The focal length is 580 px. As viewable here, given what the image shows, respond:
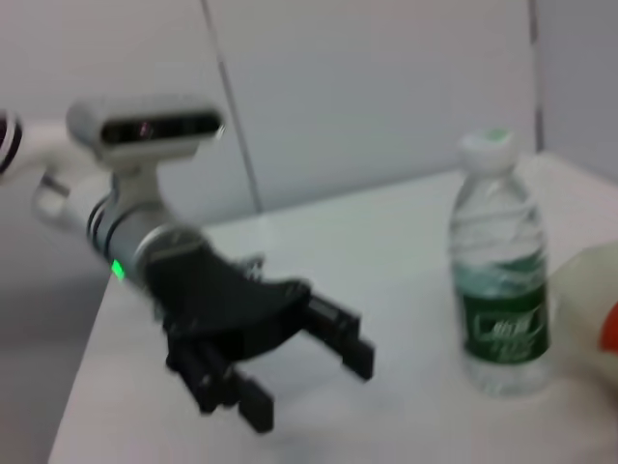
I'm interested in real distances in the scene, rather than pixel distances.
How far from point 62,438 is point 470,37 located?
640 mm

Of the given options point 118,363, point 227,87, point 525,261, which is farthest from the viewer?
point 227,87

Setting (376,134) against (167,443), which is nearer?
(167,443)

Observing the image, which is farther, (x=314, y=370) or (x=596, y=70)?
(x=596, y=70)

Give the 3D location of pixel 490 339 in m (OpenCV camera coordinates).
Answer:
(0.112, 0.068, 0.377)

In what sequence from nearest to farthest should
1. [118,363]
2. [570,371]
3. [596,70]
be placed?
[570,371], [118,363], [596,70]

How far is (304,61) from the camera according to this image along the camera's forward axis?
2.441 ft

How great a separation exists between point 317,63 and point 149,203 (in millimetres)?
422

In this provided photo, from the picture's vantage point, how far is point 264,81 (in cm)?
74.9

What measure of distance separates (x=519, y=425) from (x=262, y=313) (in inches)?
7.36

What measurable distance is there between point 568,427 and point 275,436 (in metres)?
0.188

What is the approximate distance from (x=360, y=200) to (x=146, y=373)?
38.0 centimetres

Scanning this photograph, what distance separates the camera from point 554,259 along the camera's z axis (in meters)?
0.550

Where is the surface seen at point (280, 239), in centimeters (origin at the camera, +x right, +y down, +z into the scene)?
(-4.3, 0.7, 70.7)

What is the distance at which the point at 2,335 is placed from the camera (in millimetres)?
832

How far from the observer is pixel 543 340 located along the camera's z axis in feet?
1.252

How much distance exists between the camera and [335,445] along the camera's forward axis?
1.265ft

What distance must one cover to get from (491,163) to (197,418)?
0.906 feet

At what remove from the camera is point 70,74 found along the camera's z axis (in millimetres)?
716

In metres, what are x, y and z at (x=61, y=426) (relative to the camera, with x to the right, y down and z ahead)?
(-0.196, 0.149, 0.455)

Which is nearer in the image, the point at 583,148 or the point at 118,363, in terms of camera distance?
the point at 118,363

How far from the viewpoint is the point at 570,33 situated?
2.264ft

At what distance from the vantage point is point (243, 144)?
0.782 meters
